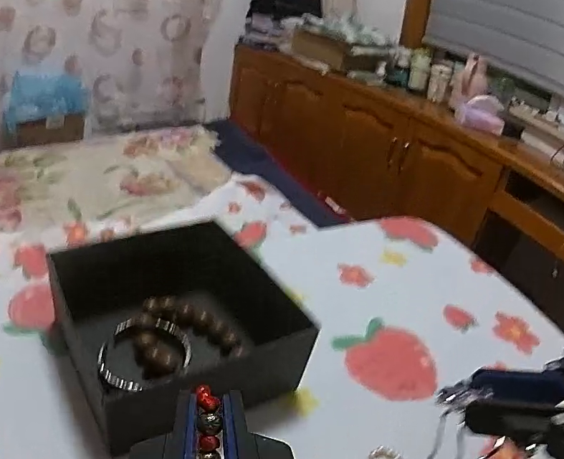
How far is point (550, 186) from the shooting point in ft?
3.682

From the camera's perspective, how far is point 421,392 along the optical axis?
0.294 meters

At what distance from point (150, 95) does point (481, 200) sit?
157.0 cm

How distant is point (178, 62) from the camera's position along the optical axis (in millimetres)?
2042

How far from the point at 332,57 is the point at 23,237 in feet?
4.669

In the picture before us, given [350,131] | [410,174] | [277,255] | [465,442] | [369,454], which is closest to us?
[369,454]

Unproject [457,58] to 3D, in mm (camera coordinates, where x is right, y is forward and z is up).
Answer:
(819, 1806, 794)

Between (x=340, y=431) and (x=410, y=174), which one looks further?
(x=410, y=174)

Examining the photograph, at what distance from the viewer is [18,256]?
2.342 ft

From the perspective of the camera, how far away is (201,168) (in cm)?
125.8

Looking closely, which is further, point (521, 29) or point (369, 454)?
point (521, 29)

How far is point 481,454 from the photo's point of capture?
0.254m

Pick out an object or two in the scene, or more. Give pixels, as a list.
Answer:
- brown bead bracelet (189,337)
- silver bangle (132,372)
- red bead bracelet (206,452)

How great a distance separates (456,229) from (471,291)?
3.513ft

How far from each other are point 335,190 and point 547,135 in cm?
93.4

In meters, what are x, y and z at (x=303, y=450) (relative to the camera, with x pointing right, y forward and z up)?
(0.016, 0.235, -0.128)

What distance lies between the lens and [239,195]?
3.378ft

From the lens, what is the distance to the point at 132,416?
0.625 feet
